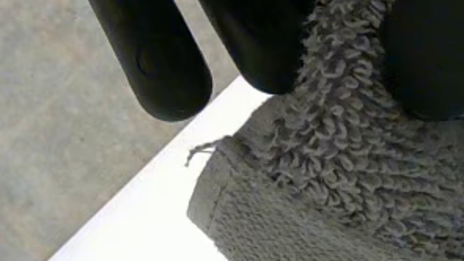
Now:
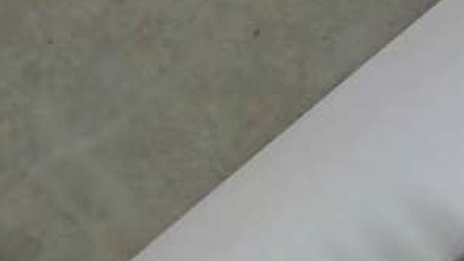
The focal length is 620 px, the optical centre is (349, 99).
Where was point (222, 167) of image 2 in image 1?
[145, 149]
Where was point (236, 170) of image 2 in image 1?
[160, 151]
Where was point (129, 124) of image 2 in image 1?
[48, 114]
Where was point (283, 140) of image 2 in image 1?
[203, 118]
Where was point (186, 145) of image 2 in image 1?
[107, 130]
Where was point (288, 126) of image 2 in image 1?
[207, 105]
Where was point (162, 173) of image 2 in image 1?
[86, 160]
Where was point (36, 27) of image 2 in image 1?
out of view
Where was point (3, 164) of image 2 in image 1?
out of view
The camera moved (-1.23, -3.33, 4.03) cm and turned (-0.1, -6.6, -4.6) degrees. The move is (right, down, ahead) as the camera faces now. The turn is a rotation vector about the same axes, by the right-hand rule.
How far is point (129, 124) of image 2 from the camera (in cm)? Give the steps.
Same point in image 1: (48, 114)
Lens distortion: small
Corrected for the turn = (48, 114) rotated by (0.1, 6.6, 4.6) degrees = (132, 92)
Disparity in y = 92 - 124 = -32 px
Pixels from centre = 92 - 99 = -7 px
Depth = (focal length * move down - pixels from centre * move ahead) / disparity = (620 * (-3.33) - (-7) * 4.03) / (-32) = (-2064.6 - (-28.21)) / (-32) = -2036.39 / (-32) = 63.6 cm
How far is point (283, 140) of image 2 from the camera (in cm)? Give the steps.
Same point in image 1: (203, 118)
Lens distortion: small
Corrected for the turn = (203, 118) rotated by (0.1, 6.6, 4.6) degrees = (276, 108)
Disparity in y = 108 - 140 = -32 px
Pixels from centre = 108 - 99 = 9 px
Depth = (focal length * move down - pixels from centre * move ahead) / disparity = (620 * (-3.33) - 9 * 4.03) / (-32) = (-2064.6 - 36.27) / (-32) = -2100.87 / (-32) = 65.7 cm
